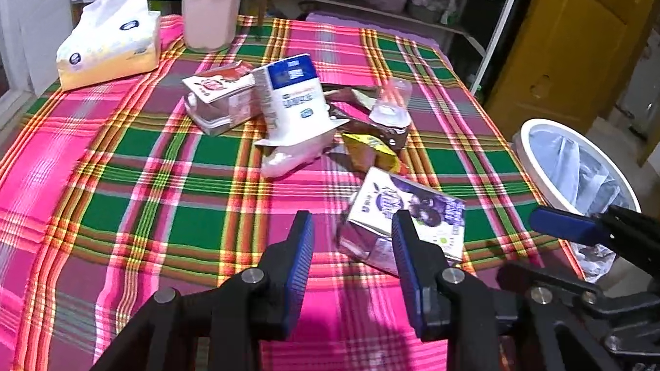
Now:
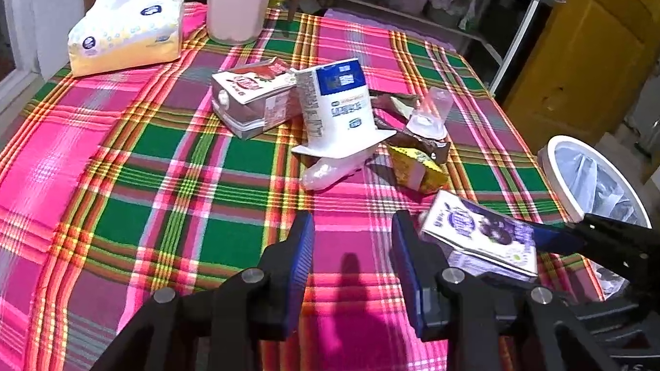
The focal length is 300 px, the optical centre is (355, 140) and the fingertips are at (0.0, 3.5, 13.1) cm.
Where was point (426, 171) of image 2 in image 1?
[377, 154]
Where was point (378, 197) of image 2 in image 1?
[335, 182]
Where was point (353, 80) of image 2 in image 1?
[303, 74]
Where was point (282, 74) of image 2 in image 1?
[247, 75]
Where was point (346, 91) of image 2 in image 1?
[295, 84]
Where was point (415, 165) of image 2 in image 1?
[366, 150]
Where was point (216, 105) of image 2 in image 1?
[187, 107]
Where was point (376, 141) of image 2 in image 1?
[328, 129]
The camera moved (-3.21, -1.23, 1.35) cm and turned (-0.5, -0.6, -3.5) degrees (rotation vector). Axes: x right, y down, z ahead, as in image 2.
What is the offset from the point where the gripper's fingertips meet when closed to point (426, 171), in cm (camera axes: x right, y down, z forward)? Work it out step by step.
Same point in image 1: (377, 154)
Lens distortion: small
Corrected for the turn = (377, 154) rotated by (0.5, 0.6, 3.5) degrees = (379, 153)
Disparity in x = 379 - 426 = -47 px
Pixels from centre = 379 - 355 = 24 px
Depth = (focal length * move right - pixels from centre * move ahead) / disparity = (300 * (-3.21) - 24 * 1.35) / (-47) = (-963 - 32.4) / (-47) = -995.4 / (-47) = 21.2 cm
Right of the camera = (x - centre x) * depth / focal length = (426 - 355) * 21.2 / 300 = 5.0 cm
Down from the camera = (y - centre y) * depth / focal length = (171 - 140) * 21.2 / 300 = 2.2 cm
Offset = (right, down, depth) - fingertips = (5.0, 2.2, 21.2) - (0.0, 3.5, 13.1) = (5.0, -1.3, 8.1) cm
Between the fingers? no
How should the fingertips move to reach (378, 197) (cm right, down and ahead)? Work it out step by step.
Same point in image 1: (335, 182)
Lens distortion: small
Corrected for the turn = (335, 182) rotated by (0.5, 0.6, 3.5) degrees = (336, 178)
Disparity in x = 336 - 378 = -42 px
Pixels from centre = 336 - 355 = -19 px
Depth = (focal length * move right - pixels from centre * move ahead) / disparity = (300 * (-3.21) - (-19) * 1.35) / (-42) = (-963 - (-25.65)) / (-42) = -937.35 / (-42) = 22.3 cm
Right of the camera = (x - centre x) * depth / focal length = (378 - 355) * 22.3 / 300 = 1.7 cm
Down from the camera = (y - centre y) * depth / focal length = (197 - 140) * 22.3 / 300 = 4.2 cm
Offset = (right, down, depth) - fingertips = (1.7, 4.2, 22.3) - (0.0, 3.5, 13.1) = (1.7, 0.7, 9.2) cm
Between the fingers? no
